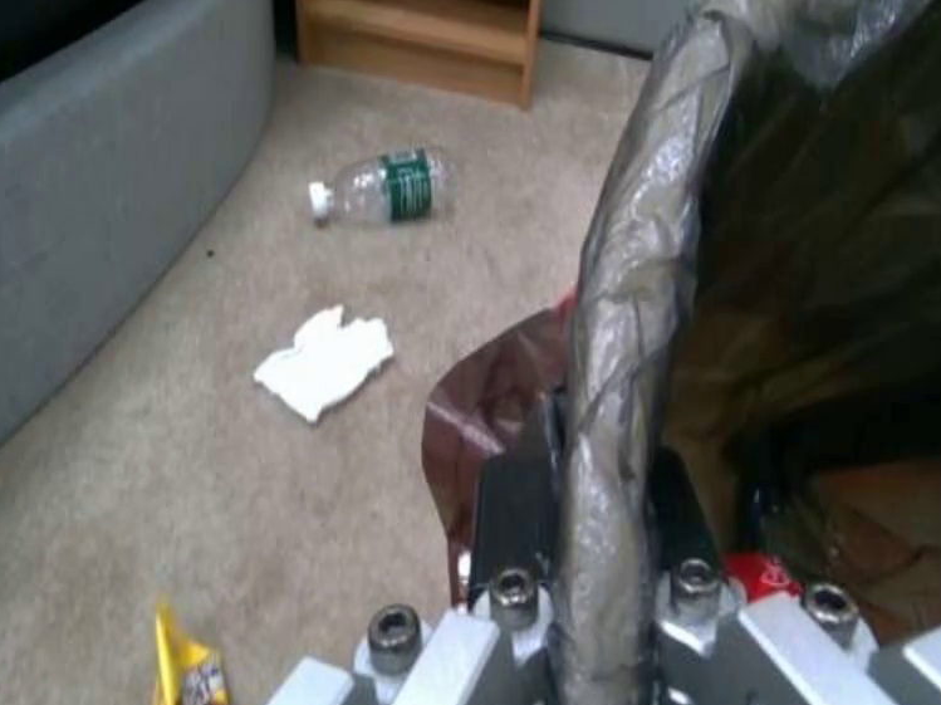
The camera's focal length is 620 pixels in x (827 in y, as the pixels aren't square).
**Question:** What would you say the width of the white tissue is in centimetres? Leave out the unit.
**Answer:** 11.3

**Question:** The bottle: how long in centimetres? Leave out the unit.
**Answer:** 17.6

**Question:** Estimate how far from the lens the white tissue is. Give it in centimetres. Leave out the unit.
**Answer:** 61.1

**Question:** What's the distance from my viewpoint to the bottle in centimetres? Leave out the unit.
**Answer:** 76.5

